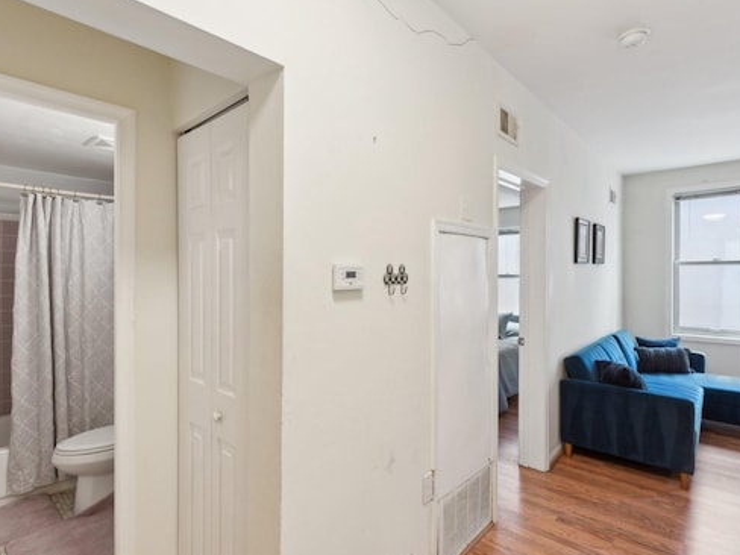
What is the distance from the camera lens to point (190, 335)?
175 centimetres

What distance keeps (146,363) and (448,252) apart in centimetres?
140

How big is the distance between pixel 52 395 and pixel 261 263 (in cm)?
268

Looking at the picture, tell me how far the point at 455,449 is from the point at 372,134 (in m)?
1.50

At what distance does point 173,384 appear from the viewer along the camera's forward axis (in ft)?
5.93

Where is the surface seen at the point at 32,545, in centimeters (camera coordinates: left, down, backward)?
(180, 143, -218)

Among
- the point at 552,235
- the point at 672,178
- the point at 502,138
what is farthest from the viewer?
the point at 672,178

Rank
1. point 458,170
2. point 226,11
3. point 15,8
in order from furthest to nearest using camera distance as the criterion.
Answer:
1. point 458,170
2. point 15,8
3. point 226,11

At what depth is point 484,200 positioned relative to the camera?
220 centimetres

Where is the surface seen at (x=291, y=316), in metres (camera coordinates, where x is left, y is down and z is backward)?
(0.23, 0.12, -1.24)

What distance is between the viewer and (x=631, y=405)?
114 inches

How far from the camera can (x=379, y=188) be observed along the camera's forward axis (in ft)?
5.03

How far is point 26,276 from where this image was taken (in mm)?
2889

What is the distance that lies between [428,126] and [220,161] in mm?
878

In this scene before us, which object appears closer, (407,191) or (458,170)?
(407,191)

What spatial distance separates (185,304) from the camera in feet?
5.80

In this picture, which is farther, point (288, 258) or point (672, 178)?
point (672, 178)

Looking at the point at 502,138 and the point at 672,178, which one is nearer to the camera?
the point at 502,138

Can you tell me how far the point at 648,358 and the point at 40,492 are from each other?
5.01m

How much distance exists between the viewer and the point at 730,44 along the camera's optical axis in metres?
2.12

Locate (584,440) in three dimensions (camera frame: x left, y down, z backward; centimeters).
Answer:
(-163, 124, -309)

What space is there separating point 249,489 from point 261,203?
0.92 m

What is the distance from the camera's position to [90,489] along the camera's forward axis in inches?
96.9
